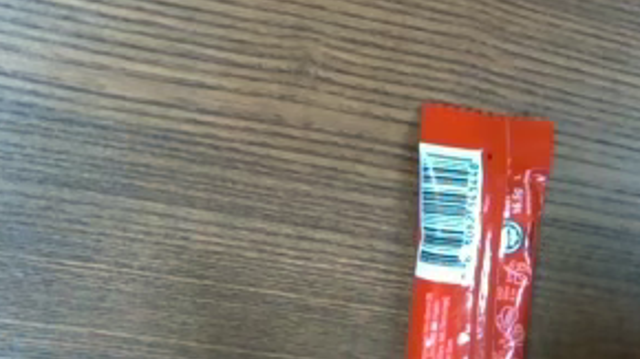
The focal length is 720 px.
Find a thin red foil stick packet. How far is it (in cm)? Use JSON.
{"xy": [486, 150], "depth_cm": 17.7}
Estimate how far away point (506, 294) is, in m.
0.175
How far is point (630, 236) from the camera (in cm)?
18.9
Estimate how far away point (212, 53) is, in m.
0.171
